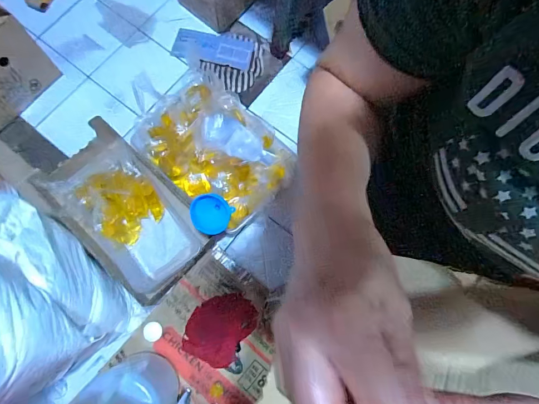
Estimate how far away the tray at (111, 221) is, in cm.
74.0
